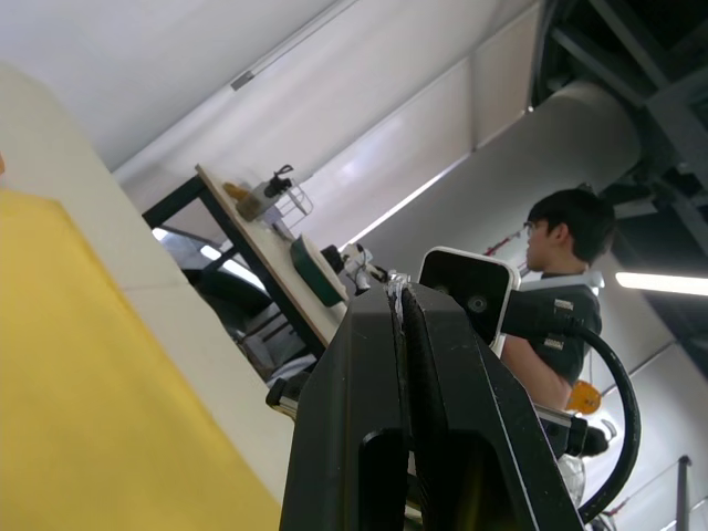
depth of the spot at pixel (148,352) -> 0.437 m
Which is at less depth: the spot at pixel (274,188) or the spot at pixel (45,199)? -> The spot at pixel (45,199)
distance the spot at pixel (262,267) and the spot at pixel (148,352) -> 0.798 m
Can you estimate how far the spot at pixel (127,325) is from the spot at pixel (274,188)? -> 0.926 m
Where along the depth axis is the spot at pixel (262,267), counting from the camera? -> 1.229 m
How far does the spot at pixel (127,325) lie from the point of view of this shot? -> 0.435 m
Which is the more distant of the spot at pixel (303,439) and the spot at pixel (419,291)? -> The spot at pixel (419,291)
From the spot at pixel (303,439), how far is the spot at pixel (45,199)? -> 0.511 m
